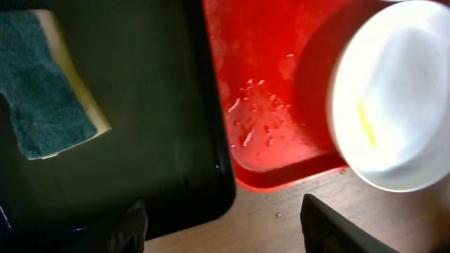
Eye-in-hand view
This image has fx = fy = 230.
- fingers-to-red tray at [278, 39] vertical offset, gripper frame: 5 centimetres up.
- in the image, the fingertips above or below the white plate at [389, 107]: Below.
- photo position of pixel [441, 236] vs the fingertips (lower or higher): Lower.
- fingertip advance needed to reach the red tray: 15 centimetres.
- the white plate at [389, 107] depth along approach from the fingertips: 16 centimetres.
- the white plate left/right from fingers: 18 centimetres to the right.
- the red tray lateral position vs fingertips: 5 centimetres to the right.
